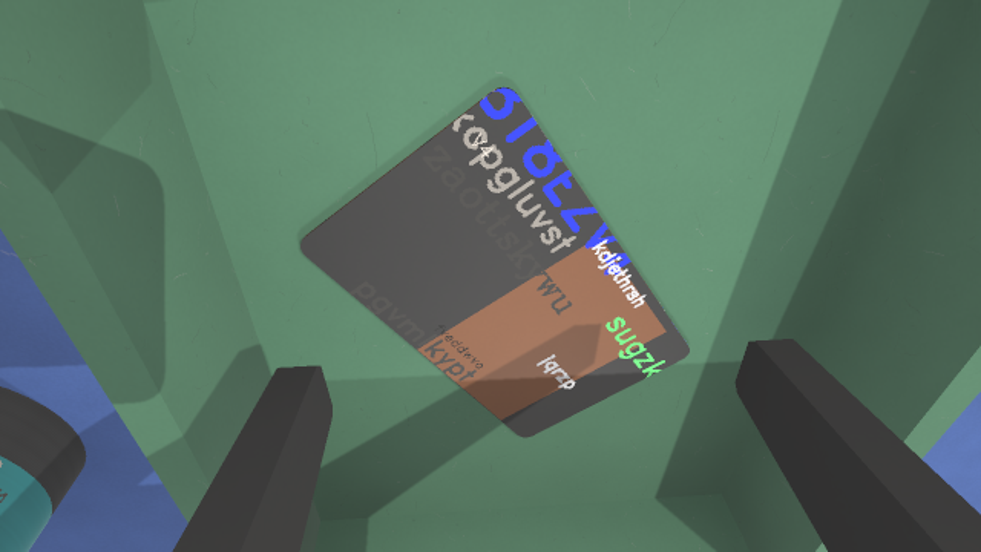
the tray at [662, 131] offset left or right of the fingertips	right 2.6 centimetres
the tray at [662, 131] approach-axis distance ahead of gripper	2.8 centimetres
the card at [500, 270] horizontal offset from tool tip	left 0.5 centimetres
